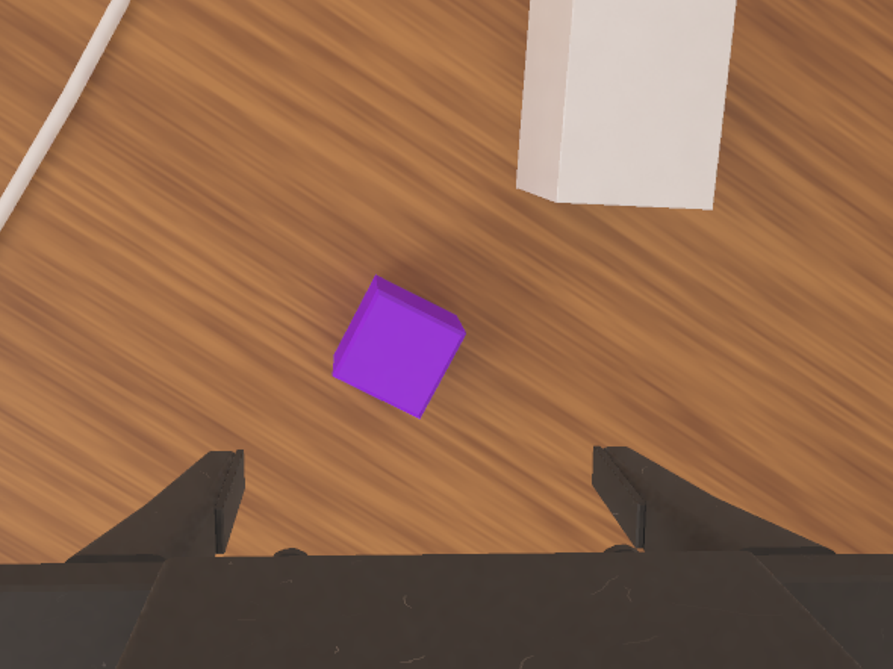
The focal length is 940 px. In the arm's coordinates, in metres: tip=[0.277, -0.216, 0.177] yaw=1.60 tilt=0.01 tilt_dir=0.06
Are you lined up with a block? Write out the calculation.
Block: pixel (627, 79)
Going straight down, the gripper lands at: (394, 340)
Gap right in the image ~ 0.050 m
Gap up in the image ~ 0.065 m
Image right, in the arm's axes = (cos(yaw), sin(yaw)) = (cos(1.60), sin(1.60)) = (-0.029, 1.000)
Image up, in the arm's axes = (-sin(yaw), cos(yaw)) = (-1.000, -0.029)
Move = gap right * image right + gap up * image up = 0.050 * (-0.029, 1.000) + 0.065 * (-1.000, -0.029) = (-0.066, 0.048) m
Target = tip + move = (0.277, -0.216) + (-0.066, 0.048) = (0.211, -0.168) m
Length of the move = sqrt((-0.066)**2 + 0.048**2) = 0.082 m
Lined up (within 0.02 m)? 0.082 >= 0.02, so no
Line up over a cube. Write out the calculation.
Cube: pixel (397, 347)
Going straight down, the gripper lands at: (394, 340)
Gap right in the image ~ 0.001 m
Gap up in the image ~ -0.002 m
Image right, in the arm's axes = (cos(yaw), sin(yaw)) = (cos(1.60), sin(1.60)) = (-0.029, 1.000)
Image up, in the arm's axes = (-sin(yaw), cos(yaw)) = (-1.000, -0.029)
Move = gap right * image right + gap up * image up = 0.001 * (-0.029, 1.000) + (-0.002) * (-1.000, -0.029) = (0.002, 0.001) m
Target = tip + move = (0.277, -0.216) + (0.002, 0.001) = (0.279, -0.215) m
Length of the move = sqrt(0.002**2 + 0.001**2) = 0.002 m
Already lined up (within 0.02 m)? 0.002 < 0.02, so yes
